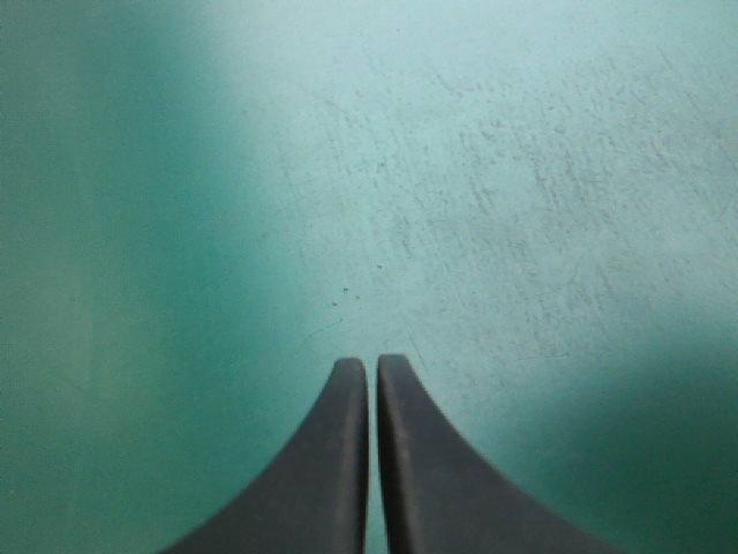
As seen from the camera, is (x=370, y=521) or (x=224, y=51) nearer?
(x=370, y=521)

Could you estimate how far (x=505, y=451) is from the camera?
1.097 feet

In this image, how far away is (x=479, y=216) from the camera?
41.7 centimetres

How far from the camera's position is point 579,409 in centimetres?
34.5

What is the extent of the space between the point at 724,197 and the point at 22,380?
49.4 centimetres

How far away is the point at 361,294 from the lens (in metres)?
0.389

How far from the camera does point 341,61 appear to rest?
50.5cm

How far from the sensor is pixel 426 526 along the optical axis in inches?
2.45

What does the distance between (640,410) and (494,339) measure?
93mm

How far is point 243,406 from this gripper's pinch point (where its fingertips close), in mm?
255

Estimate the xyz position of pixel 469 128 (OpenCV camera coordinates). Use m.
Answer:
(0.085, -0.097, 0.460)

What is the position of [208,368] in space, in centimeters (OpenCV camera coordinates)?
(-10.0, 7.7, 36.7)

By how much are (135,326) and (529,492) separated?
26.7cm

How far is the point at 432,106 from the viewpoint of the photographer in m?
0.474

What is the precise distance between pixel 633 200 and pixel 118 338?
37.2cm

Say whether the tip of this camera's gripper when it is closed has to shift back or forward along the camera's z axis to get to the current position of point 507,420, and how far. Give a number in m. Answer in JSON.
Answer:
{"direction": "forward", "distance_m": 0.223}

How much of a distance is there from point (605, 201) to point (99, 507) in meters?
0.384

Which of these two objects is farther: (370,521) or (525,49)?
(525,49)

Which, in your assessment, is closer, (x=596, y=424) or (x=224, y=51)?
(x=596, y=424)

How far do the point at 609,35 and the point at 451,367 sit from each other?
34.0 centimetres

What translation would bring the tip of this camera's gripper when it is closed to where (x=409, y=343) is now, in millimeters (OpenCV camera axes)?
(28, 30, 250)

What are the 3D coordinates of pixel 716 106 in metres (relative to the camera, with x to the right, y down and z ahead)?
(0.280, -0.113, 0.458)

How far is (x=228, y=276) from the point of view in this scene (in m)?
0.399

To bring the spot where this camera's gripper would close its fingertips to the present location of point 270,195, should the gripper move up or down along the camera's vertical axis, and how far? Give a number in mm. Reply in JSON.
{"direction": "up", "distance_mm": 72}

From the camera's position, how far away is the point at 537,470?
32.9cm
